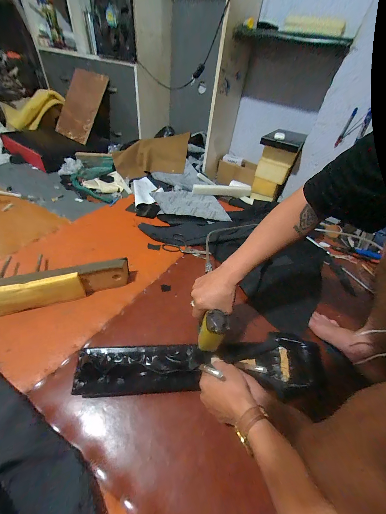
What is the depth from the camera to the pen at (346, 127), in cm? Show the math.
Edges: (357, 107), (335, 147)
True size parallel to the image plane ≈ 19.7 cm
Size in the image = √((357 − 335)² + (147 − 107)²) = 46 px
Focal length ≈ 190 px
Depth = focal length × true size ÷ size in the image = 190 × 19.7 ÷ 46 = 81.4 cm
